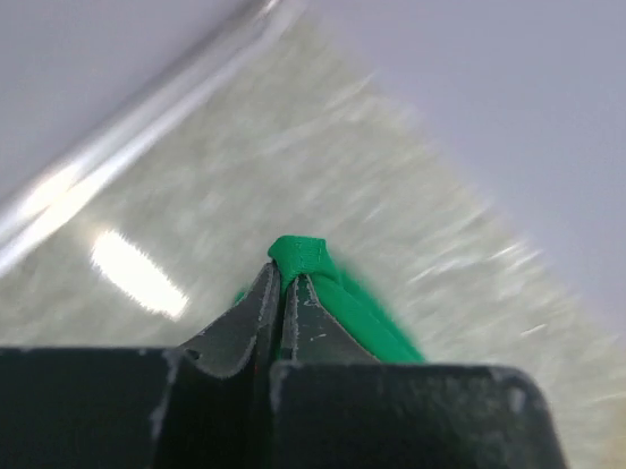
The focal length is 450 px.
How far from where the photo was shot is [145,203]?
17.21 inches

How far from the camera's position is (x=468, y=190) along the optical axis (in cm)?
60.7

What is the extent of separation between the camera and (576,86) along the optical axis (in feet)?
1.390

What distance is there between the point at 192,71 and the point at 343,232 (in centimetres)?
25.2

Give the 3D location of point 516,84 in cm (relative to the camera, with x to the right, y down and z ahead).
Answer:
(21.2, -15.6, 45.8)

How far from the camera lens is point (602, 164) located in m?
0.466

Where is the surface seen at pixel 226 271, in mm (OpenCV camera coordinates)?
(-89, 38, 457)

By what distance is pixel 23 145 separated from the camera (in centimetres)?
34.7

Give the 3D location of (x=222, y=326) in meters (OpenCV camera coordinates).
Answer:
(-0.019, 0.019, 0.092)

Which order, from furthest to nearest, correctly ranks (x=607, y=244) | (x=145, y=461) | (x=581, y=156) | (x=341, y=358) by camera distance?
1. (x=607, y=244)
2. (x=581, y=156)
3. (x=341, y=358)
4. (x=145, y=461)

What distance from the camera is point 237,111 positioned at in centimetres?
49.7

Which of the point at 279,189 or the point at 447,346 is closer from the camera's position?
the point at 279,189

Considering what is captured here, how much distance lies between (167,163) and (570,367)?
59.9 cm

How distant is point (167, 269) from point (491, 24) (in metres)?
0.398

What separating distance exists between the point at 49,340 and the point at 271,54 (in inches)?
15.24

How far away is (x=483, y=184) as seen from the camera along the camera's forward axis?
0.587m

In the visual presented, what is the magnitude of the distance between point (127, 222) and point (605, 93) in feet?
1.542

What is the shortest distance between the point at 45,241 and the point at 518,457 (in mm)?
446

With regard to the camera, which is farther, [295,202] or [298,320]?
[295,202]

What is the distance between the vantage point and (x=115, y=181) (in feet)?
1.410

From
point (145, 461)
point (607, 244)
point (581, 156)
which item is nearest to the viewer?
point (145, 461)

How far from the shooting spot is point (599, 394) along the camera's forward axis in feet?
2.093

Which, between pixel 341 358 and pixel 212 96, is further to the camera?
pixel 212 96
